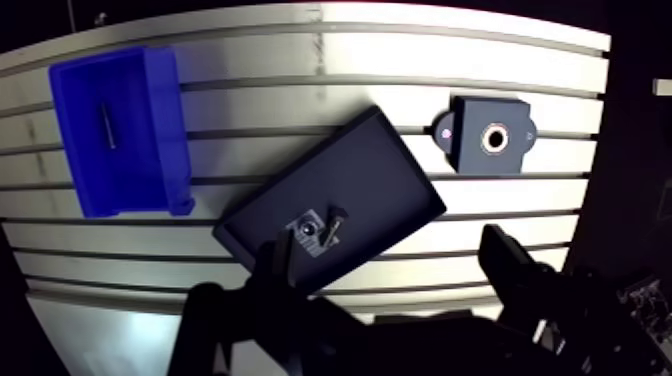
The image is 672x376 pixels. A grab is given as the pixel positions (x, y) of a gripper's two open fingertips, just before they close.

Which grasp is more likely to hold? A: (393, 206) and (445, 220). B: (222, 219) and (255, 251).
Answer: A

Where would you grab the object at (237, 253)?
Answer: [[295, 133], [328, 167]]

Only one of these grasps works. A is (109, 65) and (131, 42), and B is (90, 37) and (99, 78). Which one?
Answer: B

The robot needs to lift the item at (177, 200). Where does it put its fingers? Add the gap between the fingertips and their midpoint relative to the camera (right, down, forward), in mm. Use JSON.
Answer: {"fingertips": [[146, 135], [193, 121]], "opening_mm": 49, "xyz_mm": [-135, -56, 318]}

